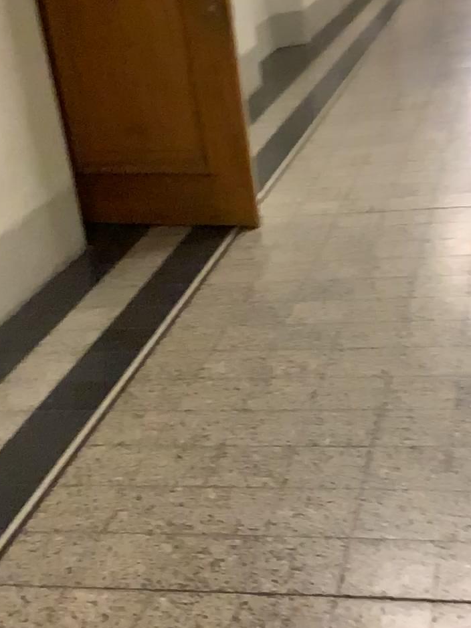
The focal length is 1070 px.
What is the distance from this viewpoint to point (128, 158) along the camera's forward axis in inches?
186

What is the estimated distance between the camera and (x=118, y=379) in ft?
10.9

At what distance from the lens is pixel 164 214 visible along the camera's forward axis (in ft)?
15.7

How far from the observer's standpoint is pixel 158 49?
4.44 metres

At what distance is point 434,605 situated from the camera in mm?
2132

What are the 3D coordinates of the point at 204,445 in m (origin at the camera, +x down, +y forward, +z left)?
(0.35, 2.87, 0.08)

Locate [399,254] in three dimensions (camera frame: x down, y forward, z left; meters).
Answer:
(-0.23, 4.03, -0.62)

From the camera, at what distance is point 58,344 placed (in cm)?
366

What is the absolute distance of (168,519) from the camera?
256cm

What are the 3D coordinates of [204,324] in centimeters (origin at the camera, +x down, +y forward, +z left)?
(4, 365, 11)

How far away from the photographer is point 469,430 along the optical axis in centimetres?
276

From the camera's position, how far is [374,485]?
2.58 meters
